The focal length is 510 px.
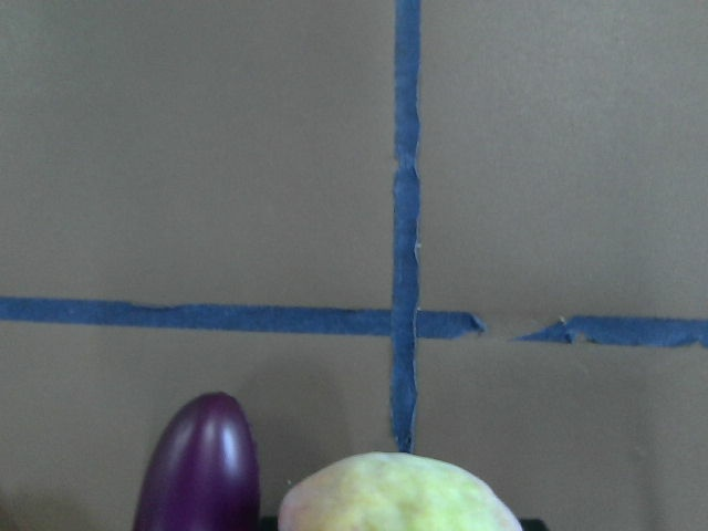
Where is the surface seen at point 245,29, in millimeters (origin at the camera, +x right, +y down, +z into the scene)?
(-46, -98, 214)

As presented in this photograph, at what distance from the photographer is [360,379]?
0.19m

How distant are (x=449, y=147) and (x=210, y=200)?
97 mm

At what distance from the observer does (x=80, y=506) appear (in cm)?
19.9

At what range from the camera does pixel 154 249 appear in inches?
8.20

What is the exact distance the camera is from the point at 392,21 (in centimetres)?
20.6

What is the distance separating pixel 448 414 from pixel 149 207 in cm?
14.4

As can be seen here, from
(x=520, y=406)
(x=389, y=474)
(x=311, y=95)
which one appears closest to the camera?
(x=389, y=474)

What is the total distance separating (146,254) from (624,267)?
183 millimetres

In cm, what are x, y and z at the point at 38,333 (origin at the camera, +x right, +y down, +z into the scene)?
(-13.1, 2.9, 21.1)

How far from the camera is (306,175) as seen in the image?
0.20 metres

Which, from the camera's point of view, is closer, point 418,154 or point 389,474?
point 389,474

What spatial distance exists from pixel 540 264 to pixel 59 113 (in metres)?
0.21

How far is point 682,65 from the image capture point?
0.19 m

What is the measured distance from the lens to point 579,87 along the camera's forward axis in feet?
0.63

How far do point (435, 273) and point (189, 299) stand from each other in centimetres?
9.7

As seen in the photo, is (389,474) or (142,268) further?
(142,268)

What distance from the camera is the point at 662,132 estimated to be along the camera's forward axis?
0.19 metres

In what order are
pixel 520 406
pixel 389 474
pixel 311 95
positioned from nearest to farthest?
1. pixel 389 474
2. pixel 520 406
3. pixel 311 95

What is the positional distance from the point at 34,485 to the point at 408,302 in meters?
0.17

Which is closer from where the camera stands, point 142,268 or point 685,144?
point 685,144

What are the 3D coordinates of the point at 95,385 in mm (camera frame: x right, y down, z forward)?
(-104, 49, 204)

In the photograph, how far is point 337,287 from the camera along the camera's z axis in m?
0.20
